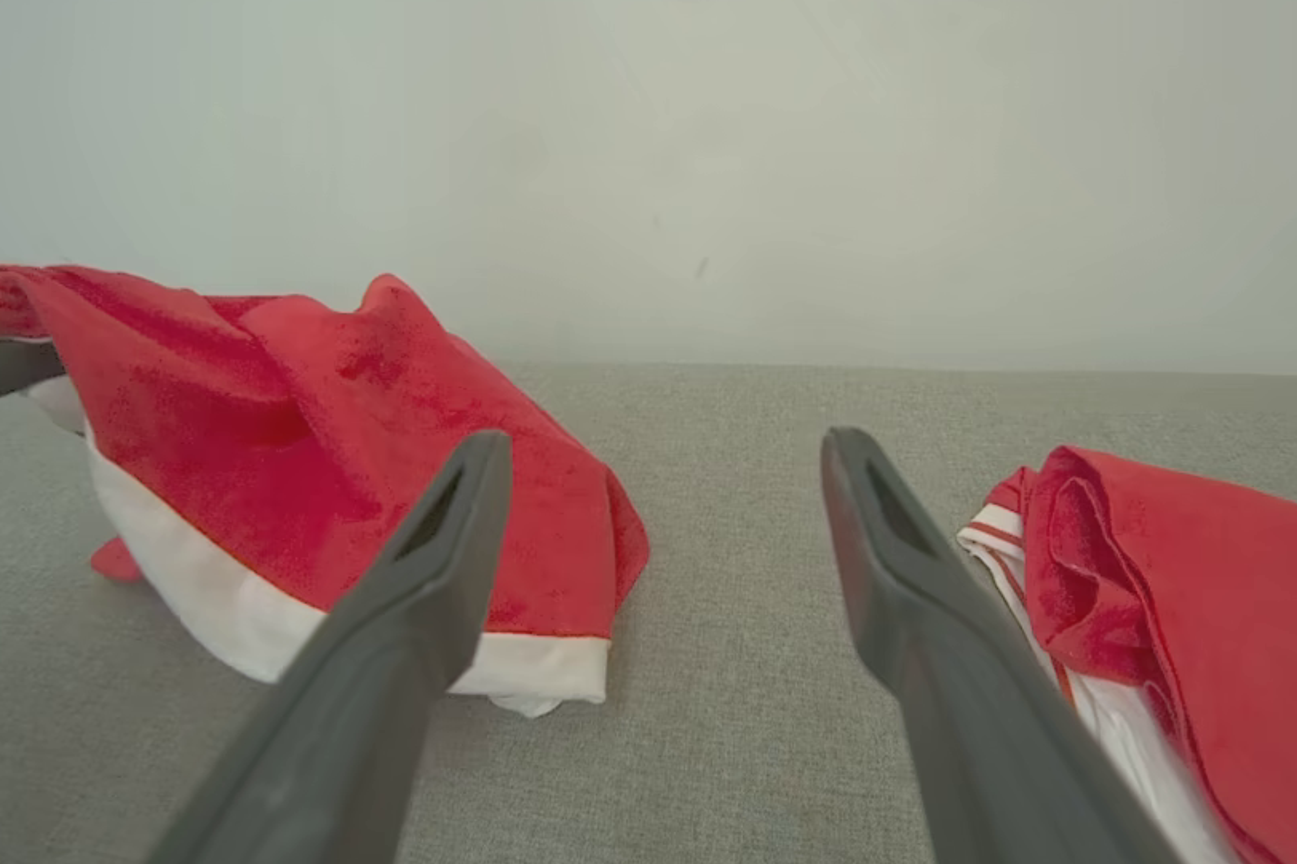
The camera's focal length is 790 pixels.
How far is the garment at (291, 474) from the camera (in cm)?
20.7
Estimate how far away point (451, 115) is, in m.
0.541
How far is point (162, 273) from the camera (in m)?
0.650
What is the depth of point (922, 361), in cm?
58.2
